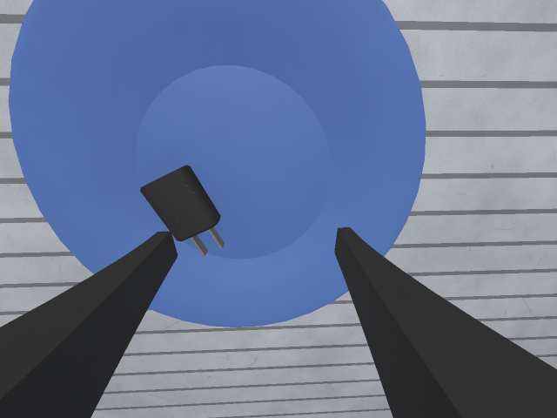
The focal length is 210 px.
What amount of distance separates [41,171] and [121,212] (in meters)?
0.039

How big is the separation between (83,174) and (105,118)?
1.32 inches

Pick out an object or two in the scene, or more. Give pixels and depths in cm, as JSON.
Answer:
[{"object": "plate", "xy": [246, 124], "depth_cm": 12.0}, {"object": "plug", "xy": [184, 206], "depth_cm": 11.8}]

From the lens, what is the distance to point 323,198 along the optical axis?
0.138 meters

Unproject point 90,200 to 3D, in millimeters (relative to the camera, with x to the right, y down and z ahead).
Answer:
(-109, -5, 122)

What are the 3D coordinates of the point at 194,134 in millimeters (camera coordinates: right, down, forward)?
(-48, -43, 121)

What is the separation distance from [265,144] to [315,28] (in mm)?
58

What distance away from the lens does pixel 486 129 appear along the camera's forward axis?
0.130 m

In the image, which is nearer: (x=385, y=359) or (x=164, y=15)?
(x=385, y=359)

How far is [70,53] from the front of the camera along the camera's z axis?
3.69 inches

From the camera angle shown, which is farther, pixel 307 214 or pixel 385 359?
pixel 307 214

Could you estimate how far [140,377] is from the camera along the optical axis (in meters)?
0.201

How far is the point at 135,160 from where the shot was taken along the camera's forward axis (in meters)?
0.125

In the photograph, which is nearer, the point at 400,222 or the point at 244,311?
the point at 400,222

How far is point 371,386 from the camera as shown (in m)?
0.220

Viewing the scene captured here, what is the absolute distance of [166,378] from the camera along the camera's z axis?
0.203 metres

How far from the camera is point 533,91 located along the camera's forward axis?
0.123 meters

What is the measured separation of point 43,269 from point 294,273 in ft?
0.600
